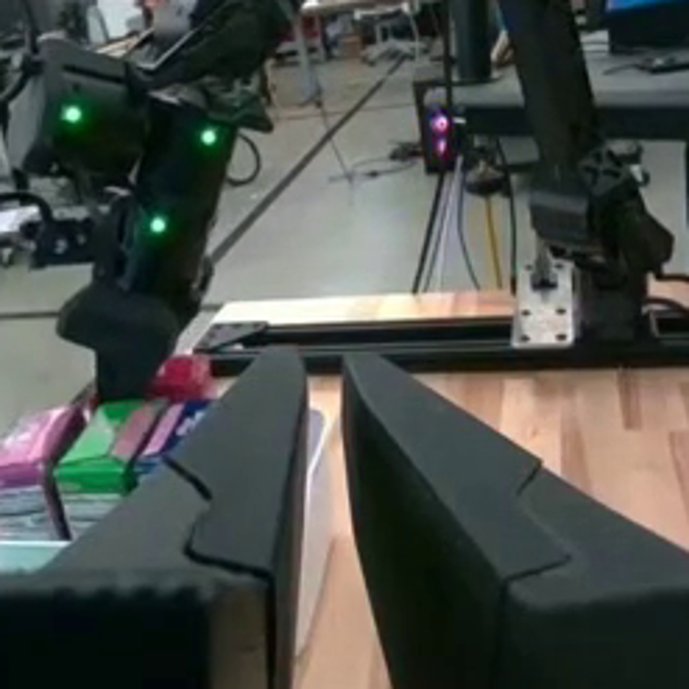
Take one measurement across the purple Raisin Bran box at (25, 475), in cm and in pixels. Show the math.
Real size ~ 6.8 cm
Edge pixels: (17, 538), (33, 414)
Size in pixels = sqrt((33 - 17)**2 + (538 - 414)**2) = 125 px
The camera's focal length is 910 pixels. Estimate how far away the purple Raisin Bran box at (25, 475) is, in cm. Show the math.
Depth = focal length * real size / size in pixels = 910 * 6.8 / 125 = 49.5 cm
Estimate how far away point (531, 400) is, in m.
0.650
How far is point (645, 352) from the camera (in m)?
0.662
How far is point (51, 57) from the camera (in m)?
0.490
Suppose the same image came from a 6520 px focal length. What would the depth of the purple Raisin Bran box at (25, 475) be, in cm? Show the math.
Depth = focal length * real size / size in pixels = 6520 * 6.8 / 125 = 354.7 cm
